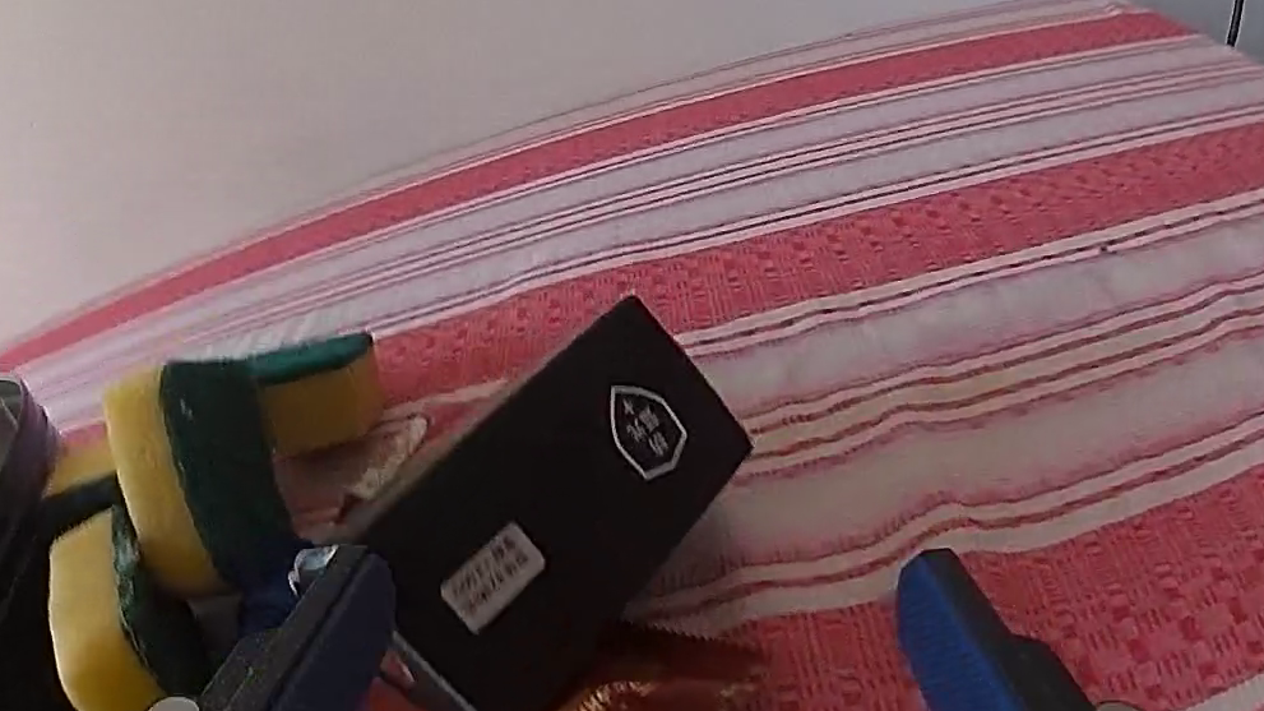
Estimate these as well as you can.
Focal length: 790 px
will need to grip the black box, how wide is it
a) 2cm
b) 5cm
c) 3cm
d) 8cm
b

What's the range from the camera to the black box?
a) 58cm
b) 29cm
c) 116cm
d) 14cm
d

